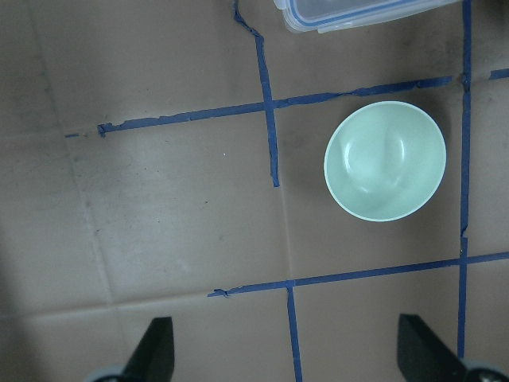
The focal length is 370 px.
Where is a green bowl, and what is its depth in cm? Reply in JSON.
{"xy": [384, 166], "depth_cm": 45.4}
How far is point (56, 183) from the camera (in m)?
0.46
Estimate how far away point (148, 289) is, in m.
0.50
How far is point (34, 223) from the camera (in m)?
0.47
